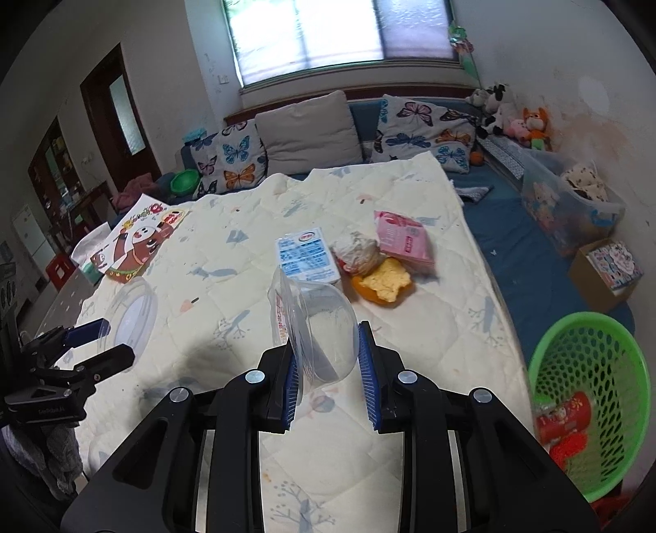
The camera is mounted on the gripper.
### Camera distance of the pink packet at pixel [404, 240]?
272 mm

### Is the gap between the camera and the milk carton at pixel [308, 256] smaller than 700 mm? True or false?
true

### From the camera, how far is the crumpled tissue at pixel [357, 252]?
276 mm

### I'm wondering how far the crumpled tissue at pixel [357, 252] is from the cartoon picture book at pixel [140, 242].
528 mm

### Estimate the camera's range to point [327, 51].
1678 mm

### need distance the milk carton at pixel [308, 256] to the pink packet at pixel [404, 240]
110 mm

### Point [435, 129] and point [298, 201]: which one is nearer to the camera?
point [298, 201]

